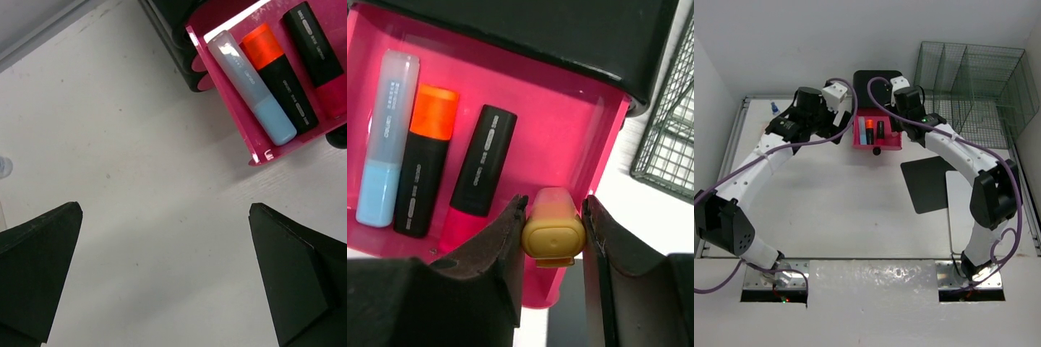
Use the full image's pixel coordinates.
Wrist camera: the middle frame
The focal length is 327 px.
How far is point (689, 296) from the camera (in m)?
0.037
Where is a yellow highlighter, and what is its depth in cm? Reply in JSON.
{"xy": [552, 230], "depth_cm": 10.9}
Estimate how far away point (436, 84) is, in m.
0.215
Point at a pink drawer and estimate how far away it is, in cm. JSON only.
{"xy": [565, 127], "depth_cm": 21.9}
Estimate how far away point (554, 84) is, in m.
0.216
